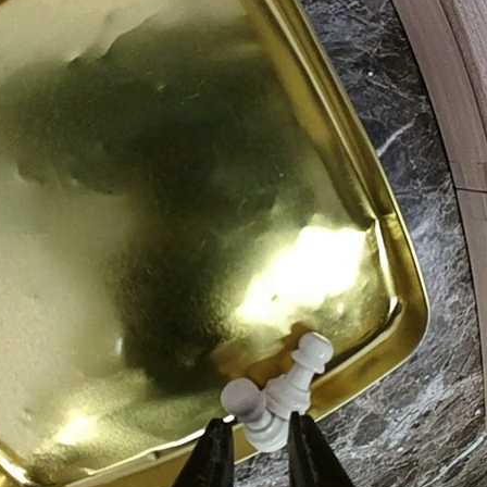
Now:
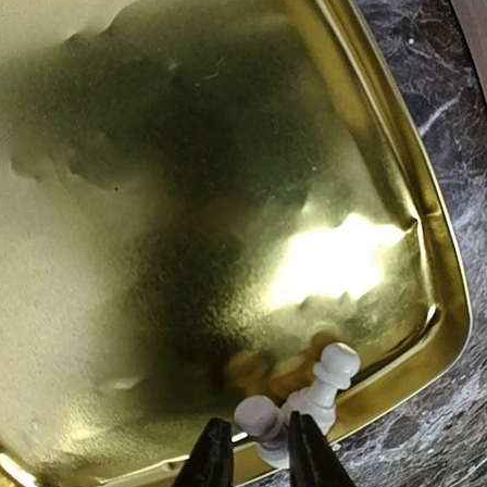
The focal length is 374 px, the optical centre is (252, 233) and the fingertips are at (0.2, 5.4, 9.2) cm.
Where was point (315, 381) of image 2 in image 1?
[294, 366]
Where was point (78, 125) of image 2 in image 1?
[79, 136]
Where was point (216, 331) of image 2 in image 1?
[197, 320]
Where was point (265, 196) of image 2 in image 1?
[239, 199]
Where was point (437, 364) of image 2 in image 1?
[401, 352]
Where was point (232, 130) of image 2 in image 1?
[211, 142]
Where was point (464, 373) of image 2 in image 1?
[428, 373]
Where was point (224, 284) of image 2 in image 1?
[204, 277]
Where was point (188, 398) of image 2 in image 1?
[173, 384]
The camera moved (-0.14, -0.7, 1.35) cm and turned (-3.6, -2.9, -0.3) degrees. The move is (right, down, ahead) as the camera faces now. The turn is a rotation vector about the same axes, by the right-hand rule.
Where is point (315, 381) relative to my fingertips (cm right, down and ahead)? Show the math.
In image 1: (294, 366)
Lens distortion: too large to triangulate
Depth ≈ 10.2 cm
Right of the camera ≈ 1.8 cm
Down from the camera ≈ 4.3 cm
From the fingertips = (right, down, depth) - fingertips = (1.8, 4.3, 10.2) - (0.2, 5.4, 9.2) = (1.6, -1.1, 1.0) cm
Between the fingers? maybe
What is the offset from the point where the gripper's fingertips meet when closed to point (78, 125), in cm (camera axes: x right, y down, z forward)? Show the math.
In image 1: (79, 136)
Lens distortion: noticeable, but triangulation still works here
With the camera's turn undone = (79, 136) rotated by (3.6, 2.9, 0.3) degrees = (99, 112)
Disparity in x = 99 - 78 = 21 px
Pixels from centre = 99 - 252 = -153 px
Depth = (focal length * move right - pixels from centre * move ahead) / disparity = (374 * (-0.14) - (-153) * 1.35) / 21 = (-52.36 - (-206.55)) / 21 = 154.19 / 21 = 7.3 cm
Right of the camera ≈ -3.8 cm
Down from the camera ≈ -2.4 cm
From the fingertips = (right, down, depth) - fingertips = (-3.8, -2.4, 7.3) - (0.2, 5.4, 9.2) = (-4.0, -7.8, -1.9) cm
Between the fingers? no
